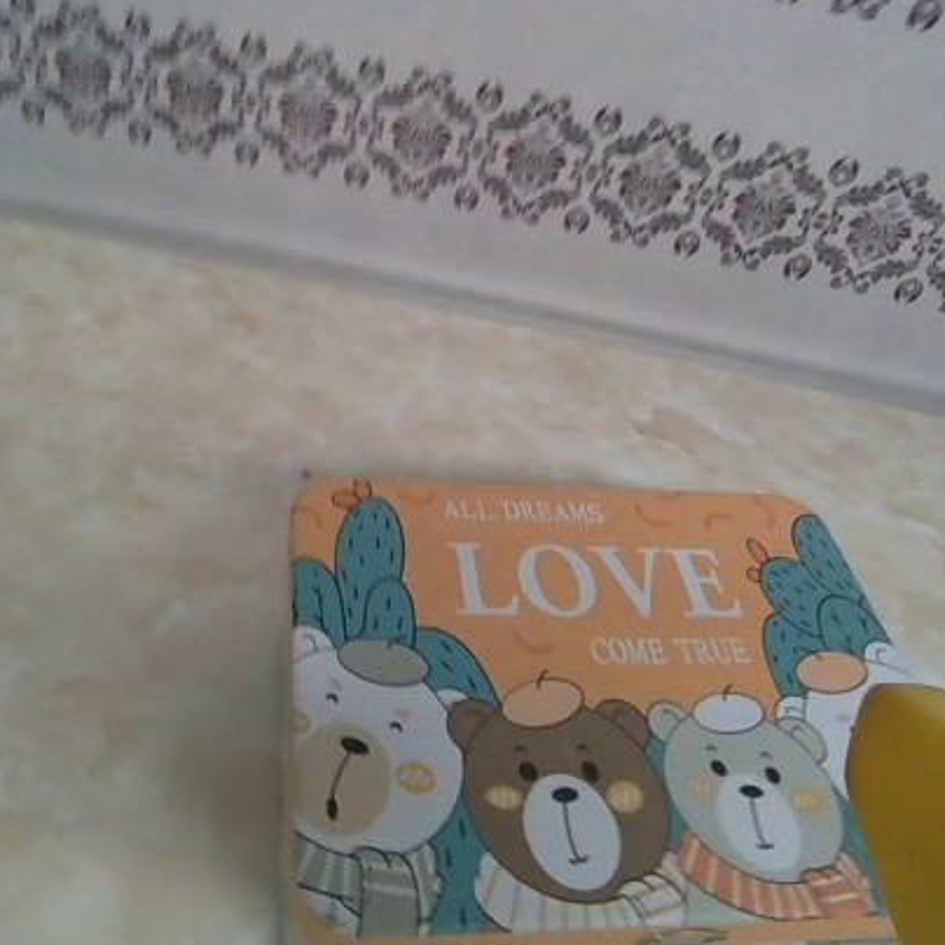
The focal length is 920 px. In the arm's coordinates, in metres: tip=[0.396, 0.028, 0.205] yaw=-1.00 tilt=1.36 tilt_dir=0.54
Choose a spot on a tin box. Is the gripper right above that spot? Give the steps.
Tin box: at (564, 735)
Where the gripper would land: below the picture
Error right in the picture ≈ 0.063 m
Error up in the picture ≈ 0.074 m
Picture right, in the arm's axes = (cos(yaw), sin(yaw)) = (cos(-1.00), sin(-1.00)) = (0.540, -0.841)
Picture up, in the arm's axes = (-sin(yaw), cos(yaw)) = (0.841, 0.540)
Move = error right × picture right + error up × picture up = 0.063 × (0.540, -0.841) + 0.074 × (0.841, 0.540) = (0.096, -0.013) m
New position = tip + move = (0.396, 0.028) + (0.096, -0.013) = (0.492, 0.015) m
Distance to move = √(0.096² + (-0.013)²) = 0.097 m
Lined up (within 0.02 m)? 0.097 ≥ 0.02, so no
